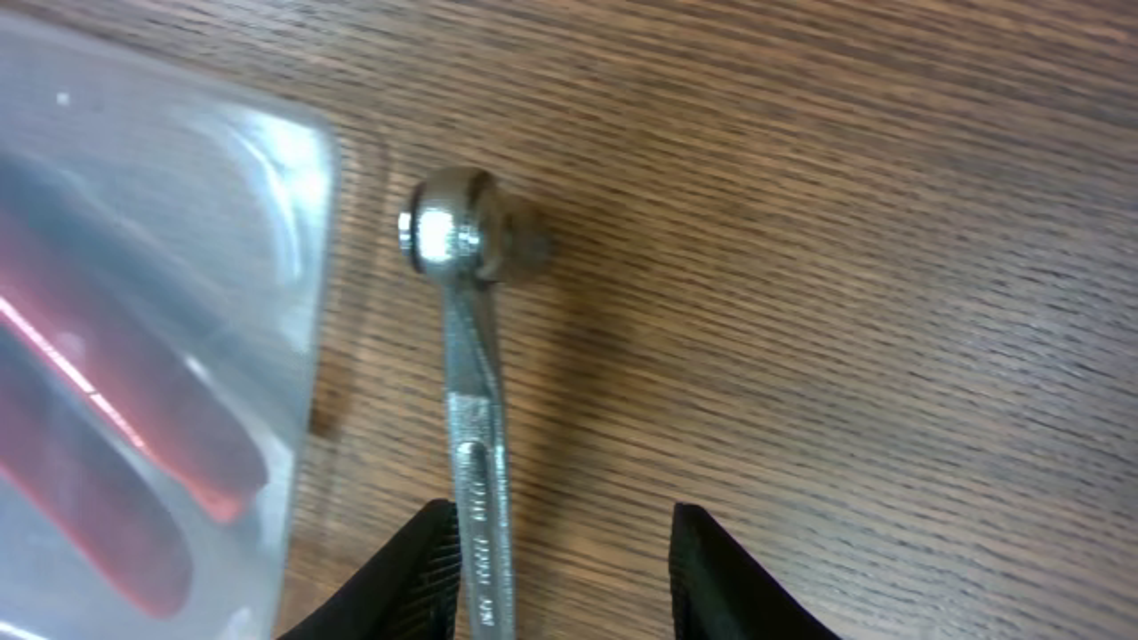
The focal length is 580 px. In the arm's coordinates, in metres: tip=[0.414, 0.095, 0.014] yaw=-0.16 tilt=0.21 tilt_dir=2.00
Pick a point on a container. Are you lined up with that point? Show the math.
Container: at (168, 168)
Going straight down, the gripper lands at: (578, 453)
Gap right in the picture ≈ -0.086 m
Gap up in the picture ≈ 0.057 m
Picture right, in the arm's axes = (cos(yaw), sin(yaw)) = (cos(-0.16), sin(-0.16)) = (0.987, -0.159)
Picture up, in the arm's axes = (-sin(yaw), cos(yaw)) = (0.159, 0.987)
Move = gap right × picture right + gap up × picture up = -0.086 × (0.987, -0.159) + 0.057 × (0.159, 0.987) = (-0.076, 0.070) m
Goal = tip + move = (0.414, 0.095) + (-0.076, 0.070) = (0.338, 0.165) m
Distance to move = √((-0.076)² + 0.070²) = 0.103 m
Lined up (within 0.02 m)? 0.103 ≥ 0.02, so no
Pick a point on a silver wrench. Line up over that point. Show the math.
Silver wrench: at (472, 233)
Going straight down, the gripper lands at: (578, 453)
Gap right in the picture ≈ -0.013 m
Gap up in the picture ≈ 0.049 m
Picture right, in the arm's axes = (cos(yaw), sin(yaw)) = (cos(-0.16), sin(-0.16)) = (0.987, -0.159)
Picture up, in the arm's axes = (-sin(yaw), cos(yaw)) = (0.159, 0.987)
Move = gap right × picture right + gap up × picture up = -0.013 × (0.987, -0.159) + 0.049 × (0.159, 0.987) = (-0.005, 0.050) m
Goal = tip + move = (0.414, 0.095) + (-0.005, 0.050) = (0.409, 0.145) m
Distance to move = √((-0.005)² + 0.050²) = 0.050 m
Lined up to begin with (within 0.02 m)? 0.050 ≥ 0.02, so no
